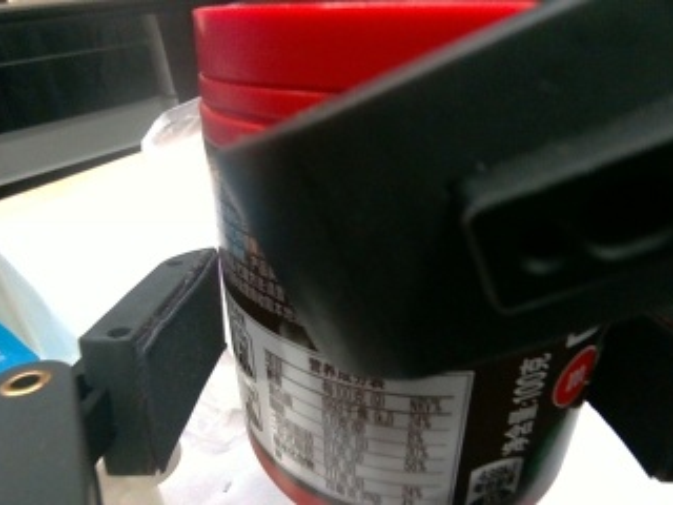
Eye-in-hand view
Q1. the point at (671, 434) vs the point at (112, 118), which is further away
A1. The point at (112, 118)

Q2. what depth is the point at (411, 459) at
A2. Approximately 2.3in

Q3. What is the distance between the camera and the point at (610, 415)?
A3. Approximately 3.1in

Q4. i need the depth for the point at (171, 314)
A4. Approximately 2.8in

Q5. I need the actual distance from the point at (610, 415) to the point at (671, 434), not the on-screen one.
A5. Approximately 0.6in

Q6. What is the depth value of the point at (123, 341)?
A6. Approximately 2.5in

